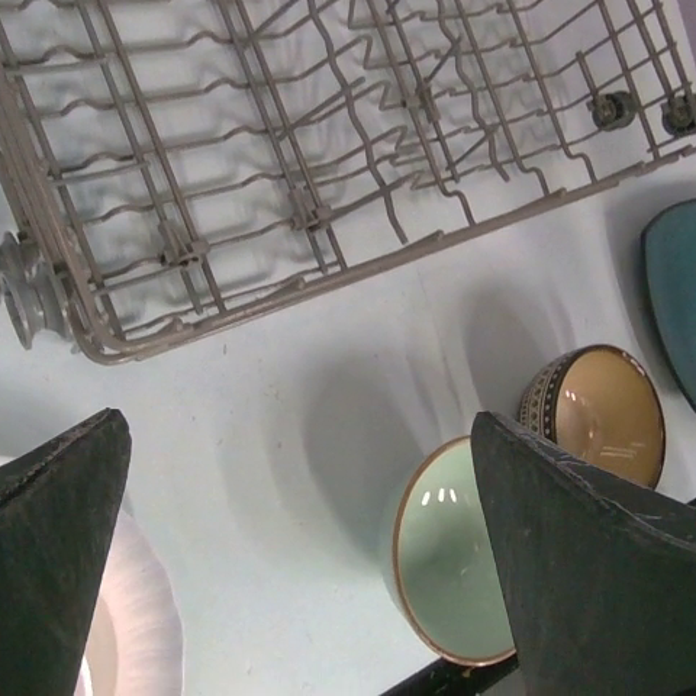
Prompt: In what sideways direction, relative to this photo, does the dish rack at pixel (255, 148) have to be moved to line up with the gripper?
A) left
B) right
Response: B

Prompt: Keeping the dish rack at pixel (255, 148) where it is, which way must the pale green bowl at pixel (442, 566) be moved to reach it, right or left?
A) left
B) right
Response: A

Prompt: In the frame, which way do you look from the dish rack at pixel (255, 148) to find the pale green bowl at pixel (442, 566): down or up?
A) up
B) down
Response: B

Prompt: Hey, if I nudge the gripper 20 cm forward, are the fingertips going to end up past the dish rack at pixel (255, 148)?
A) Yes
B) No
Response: B

